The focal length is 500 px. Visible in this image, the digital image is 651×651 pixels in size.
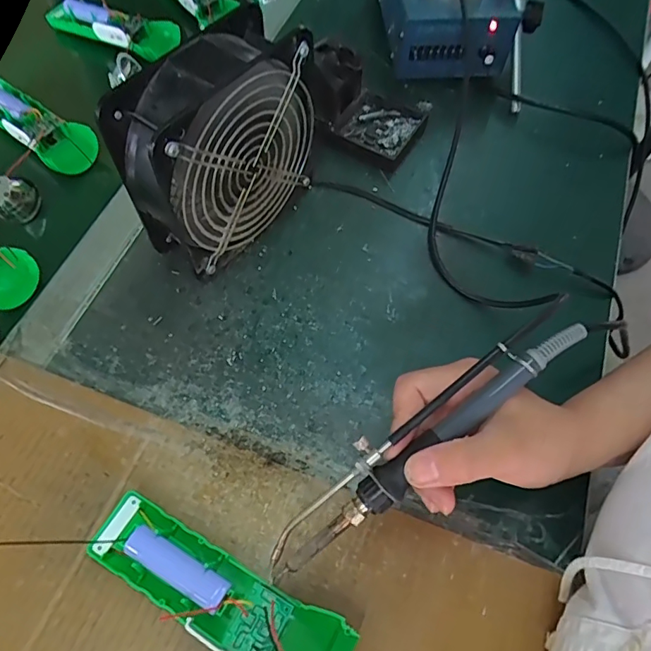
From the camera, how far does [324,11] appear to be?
0.474 m

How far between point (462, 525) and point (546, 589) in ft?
0.188

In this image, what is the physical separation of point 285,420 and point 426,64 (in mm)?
313

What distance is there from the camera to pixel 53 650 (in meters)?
0.274

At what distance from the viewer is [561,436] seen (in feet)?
0.858

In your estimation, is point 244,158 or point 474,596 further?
point 244,158

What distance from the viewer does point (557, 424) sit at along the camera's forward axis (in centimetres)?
26.6

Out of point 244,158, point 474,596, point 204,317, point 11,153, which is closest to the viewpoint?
point 474,596

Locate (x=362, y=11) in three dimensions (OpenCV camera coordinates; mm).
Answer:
(35, -297, 478)

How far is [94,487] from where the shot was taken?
1.048ft

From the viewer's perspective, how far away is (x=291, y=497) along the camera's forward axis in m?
0.321

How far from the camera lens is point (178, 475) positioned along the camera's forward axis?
1.066 ft

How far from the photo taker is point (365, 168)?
439 millimetres

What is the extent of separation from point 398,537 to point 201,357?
18.5 centimetres

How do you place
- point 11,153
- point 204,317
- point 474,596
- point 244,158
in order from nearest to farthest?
point 474,596, point 244,158, point 204,317, point 11,153

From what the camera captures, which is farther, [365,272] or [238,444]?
[365,272]

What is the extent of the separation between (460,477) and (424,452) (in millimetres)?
20

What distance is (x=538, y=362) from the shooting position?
256 millimetres

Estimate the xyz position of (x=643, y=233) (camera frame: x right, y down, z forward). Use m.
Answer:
(0.668, -0.192, 1.057)

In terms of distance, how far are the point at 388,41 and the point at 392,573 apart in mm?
423

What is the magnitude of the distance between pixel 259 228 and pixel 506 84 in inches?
8.89

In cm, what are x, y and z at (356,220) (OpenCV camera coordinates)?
(2.6, -8.9, 42.3)

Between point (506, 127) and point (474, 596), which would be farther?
point (506, 127)
